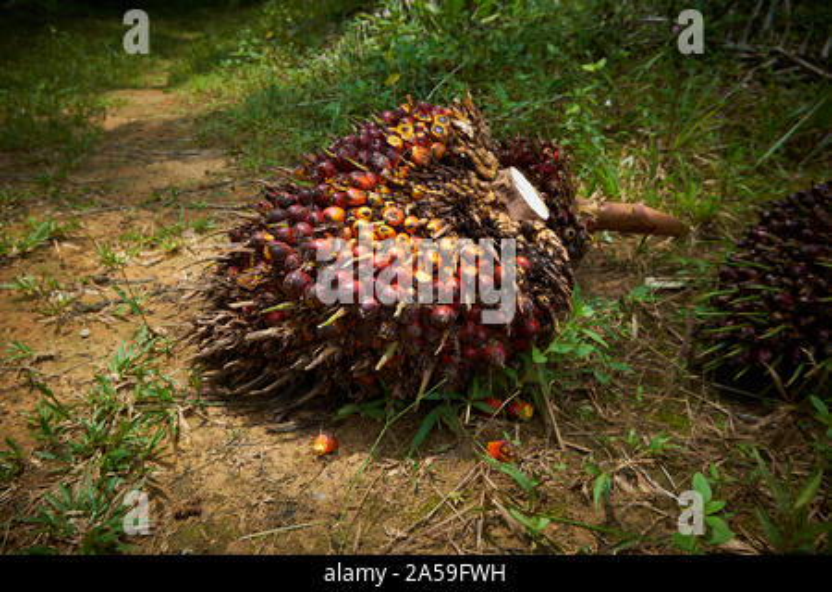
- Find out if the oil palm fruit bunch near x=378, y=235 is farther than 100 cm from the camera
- No
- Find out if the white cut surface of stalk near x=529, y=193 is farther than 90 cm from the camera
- No
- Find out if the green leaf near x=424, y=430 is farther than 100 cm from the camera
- No
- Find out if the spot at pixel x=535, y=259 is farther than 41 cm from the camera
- Yes
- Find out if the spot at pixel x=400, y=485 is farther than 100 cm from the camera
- No
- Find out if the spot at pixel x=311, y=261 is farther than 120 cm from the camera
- No
